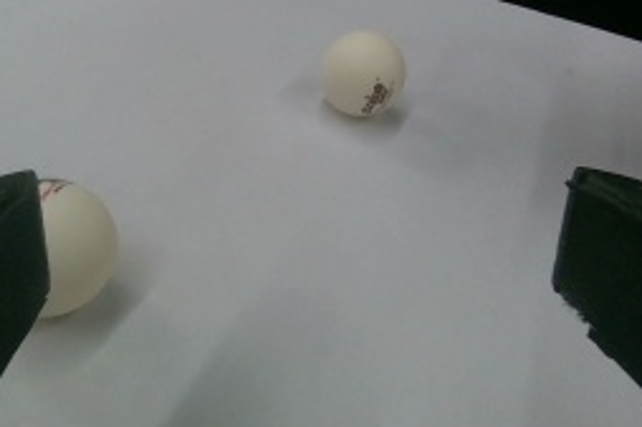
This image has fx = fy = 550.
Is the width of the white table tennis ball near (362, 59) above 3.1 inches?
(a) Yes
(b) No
b
